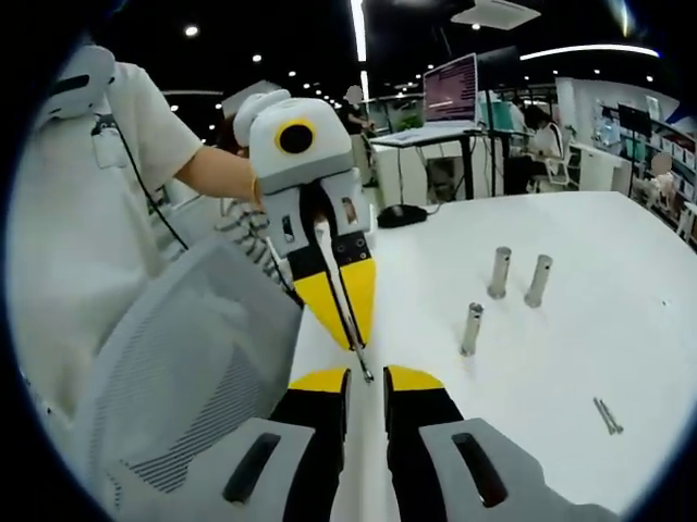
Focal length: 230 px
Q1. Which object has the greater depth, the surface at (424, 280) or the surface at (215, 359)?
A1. surface at (424, 280)

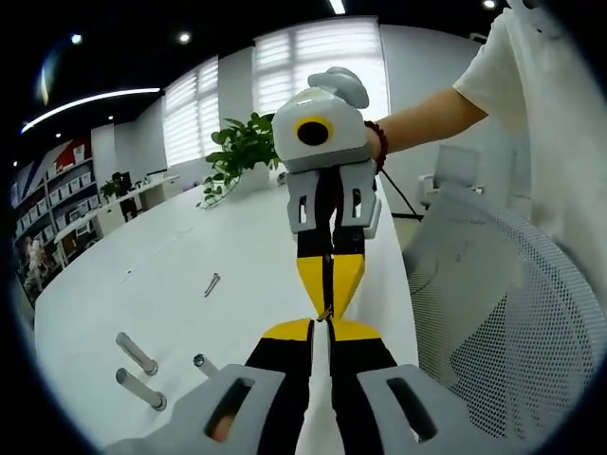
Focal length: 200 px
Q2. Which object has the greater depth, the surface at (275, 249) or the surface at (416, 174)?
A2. surface at (416, 174)

